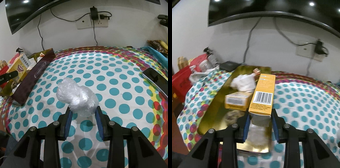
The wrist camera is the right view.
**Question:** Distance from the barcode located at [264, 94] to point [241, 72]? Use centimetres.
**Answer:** It comes to 30.0 cm.

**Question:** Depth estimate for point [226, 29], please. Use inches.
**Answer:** 15.9 in or so.

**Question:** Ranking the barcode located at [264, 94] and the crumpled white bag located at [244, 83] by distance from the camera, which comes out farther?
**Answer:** the crumpled white bag

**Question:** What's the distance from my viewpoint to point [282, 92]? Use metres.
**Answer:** Looks like 0.298 m.

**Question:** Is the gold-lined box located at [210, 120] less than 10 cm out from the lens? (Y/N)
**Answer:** N

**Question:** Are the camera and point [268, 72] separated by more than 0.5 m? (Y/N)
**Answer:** N

